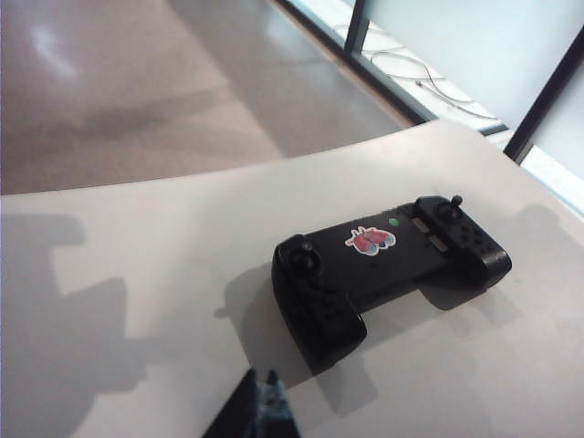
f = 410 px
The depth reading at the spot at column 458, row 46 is 168 centimetres.
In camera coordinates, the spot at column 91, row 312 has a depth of 32 centimetres.
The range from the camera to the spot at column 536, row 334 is 38 centimetres.
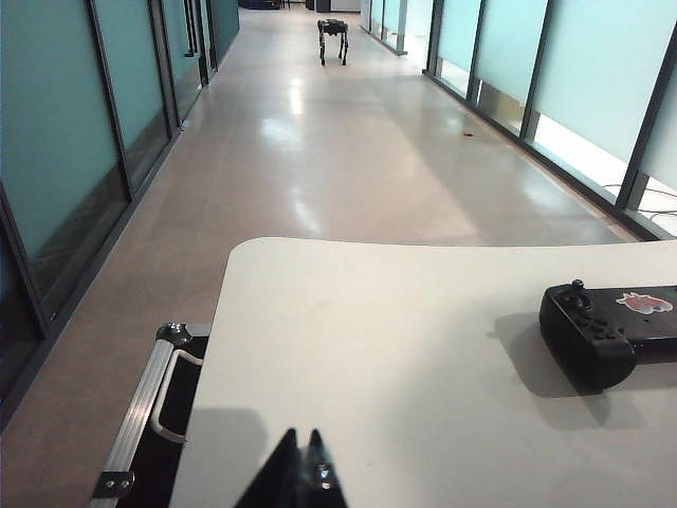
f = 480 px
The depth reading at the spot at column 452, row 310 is 49 centimetres.
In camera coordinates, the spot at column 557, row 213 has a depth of 235 centimetres.
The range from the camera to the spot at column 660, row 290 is 48 centimetres.
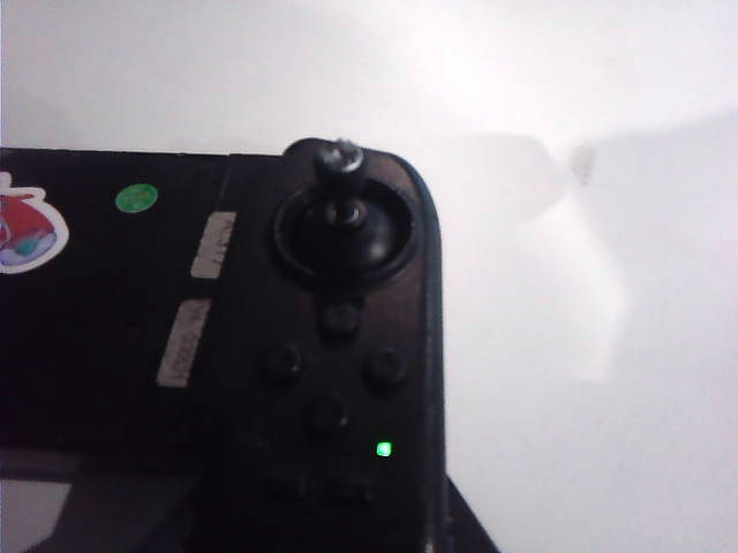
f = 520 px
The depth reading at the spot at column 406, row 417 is 9 centimetres.
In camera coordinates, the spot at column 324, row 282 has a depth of 10 centimetres.
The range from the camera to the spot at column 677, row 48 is 20 centimetres.
